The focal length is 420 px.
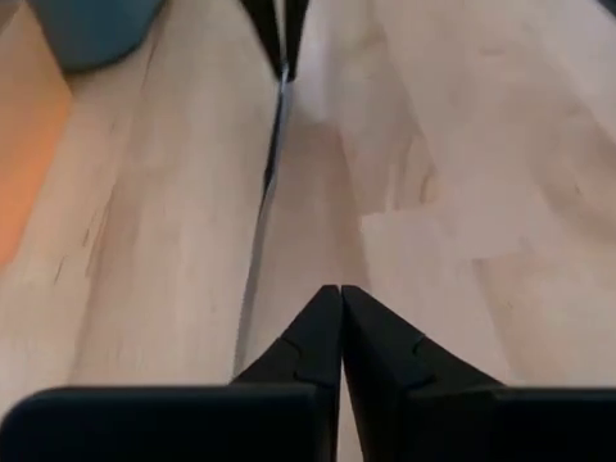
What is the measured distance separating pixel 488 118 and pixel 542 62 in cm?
7.3

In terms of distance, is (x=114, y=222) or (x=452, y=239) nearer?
(x=452, y=239)

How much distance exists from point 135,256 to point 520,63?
279mm

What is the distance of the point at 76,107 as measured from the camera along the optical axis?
1.068ft

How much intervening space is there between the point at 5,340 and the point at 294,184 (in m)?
0.170

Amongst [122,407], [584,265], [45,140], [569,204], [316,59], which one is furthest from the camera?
[316,59]

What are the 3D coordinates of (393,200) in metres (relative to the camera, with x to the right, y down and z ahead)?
(0.046, -0.016, 0.226)

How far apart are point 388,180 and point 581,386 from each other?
0.432 feet

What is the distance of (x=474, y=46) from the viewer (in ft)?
1.001

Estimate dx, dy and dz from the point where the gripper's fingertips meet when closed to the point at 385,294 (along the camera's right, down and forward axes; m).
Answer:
(0.027, 0.009, 0.083)

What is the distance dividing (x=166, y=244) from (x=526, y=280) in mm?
182

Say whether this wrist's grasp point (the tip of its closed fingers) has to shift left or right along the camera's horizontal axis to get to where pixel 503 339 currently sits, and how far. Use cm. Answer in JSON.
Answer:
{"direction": "right", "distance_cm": 7.3}

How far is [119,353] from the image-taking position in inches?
7.52

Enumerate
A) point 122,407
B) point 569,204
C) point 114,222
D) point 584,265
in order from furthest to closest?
point 114,222, point 569,204, point 584,265, point 122,407

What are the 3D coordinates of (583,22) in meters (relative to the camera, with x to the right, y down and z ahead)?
(0.203, -0.154, 0.306)

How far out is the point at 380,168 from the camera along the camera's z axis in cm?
24.2

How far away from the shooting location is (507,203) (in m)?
0.215

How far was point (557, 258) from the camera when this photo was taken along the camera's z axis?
19.3 centimetres

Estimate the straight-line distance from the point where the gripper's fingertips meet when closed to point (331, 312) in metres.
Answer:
0.023

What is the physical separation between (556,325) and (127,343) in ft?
0.626

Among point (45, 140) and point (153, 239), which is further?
point (45, 140)

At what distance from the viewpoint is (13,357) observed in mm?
197

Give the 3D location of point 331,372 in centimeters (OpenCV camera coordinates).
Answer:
(0.4, 2.2, 6.3)

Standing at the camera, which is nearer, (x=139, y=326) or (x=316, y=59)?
(x=139, y=326)

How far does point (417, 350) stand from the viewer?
0.069 meters

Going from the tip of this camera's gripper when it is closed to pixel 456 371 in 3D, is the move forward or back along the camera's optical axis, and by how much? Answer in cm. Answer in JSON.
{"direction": "back", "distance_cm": 4.7}

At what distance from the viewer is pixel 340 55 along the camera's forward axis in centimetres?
32.0
